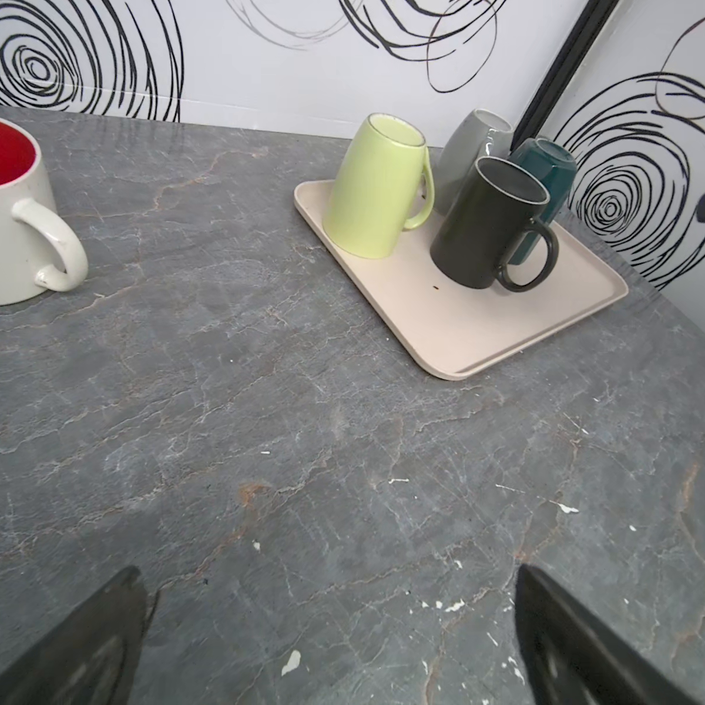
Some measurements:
left or right the light green mug: Right.
the white handle distance (gripper tips): 25.4 centimeters.
tool tip to the light green mug along axis: 31.9 centimeters.
